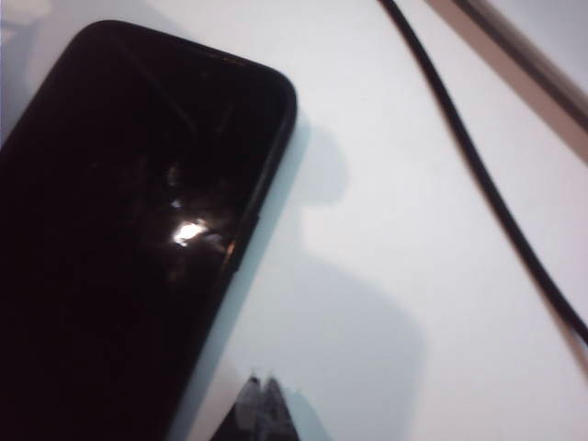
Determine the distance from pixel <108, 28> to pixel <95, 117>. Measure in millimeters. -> Roughly 34 millimeters in a straight line.
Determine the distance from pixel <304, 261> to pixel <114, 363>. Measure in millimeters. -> Roughly 59 millimeters in a straight line.
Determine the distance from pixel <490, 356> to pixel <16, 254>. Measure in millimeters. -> Roughly 137 millimeters in a straight line.
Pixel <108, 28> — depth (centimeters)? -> Its depth is about 14.2 centimeters.
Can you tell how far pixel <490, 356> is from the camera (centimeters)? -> It's roughly 12.0 centimeters from the lens.
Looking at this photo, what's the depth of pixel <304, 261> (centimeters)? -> Around 12.9 centimeters.
